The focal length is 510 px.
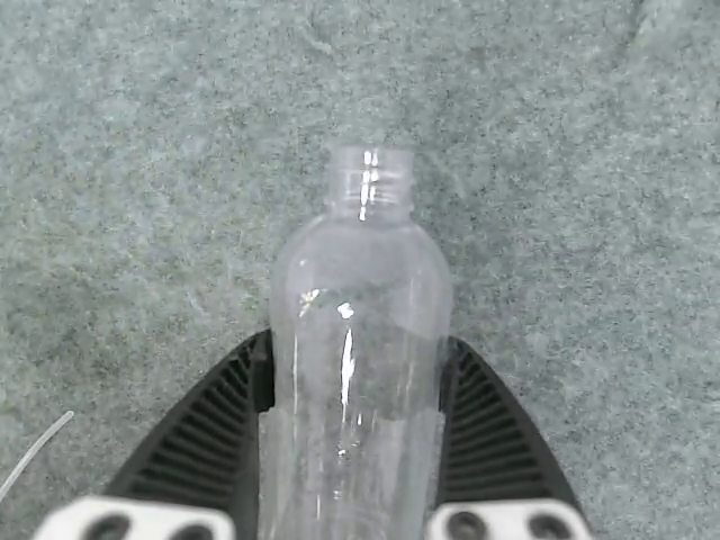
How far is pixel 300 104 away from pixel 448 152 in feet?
0.24

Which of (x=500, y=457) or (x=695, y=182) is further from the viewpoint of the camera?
(x=695, y=182)

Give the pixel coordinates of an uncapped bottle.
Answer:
(362, 246)

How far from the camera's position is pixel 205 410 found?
0.337 feet

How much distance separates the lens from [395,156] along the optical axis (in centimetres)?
23.9

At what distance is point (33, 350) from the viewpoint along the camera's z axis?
0.722 ft

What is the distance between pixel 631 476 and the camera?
21.0cm

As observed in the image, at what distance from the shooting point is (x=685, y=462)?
0.21 m

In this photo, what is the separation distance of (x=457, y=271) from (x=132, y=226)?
149mm

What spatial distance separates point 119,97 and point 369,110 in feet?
0.39

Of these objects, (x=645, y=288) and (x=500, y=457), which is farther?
(x=645, y=288)

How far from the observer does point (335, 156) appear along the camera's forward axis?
0.782ft

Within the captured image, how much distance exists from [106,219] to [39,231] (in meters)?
0.03

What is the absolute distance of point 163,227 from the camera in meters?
0.23

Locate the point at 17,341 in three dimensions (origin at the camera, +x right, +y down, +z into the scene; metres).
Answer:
(-0.154, 0.031, 0.221)

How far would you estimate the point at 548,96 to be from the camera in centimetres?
24.6

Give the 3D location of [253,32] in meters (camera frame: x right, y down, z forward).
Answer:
(-0.059, -0.118, 0.252)
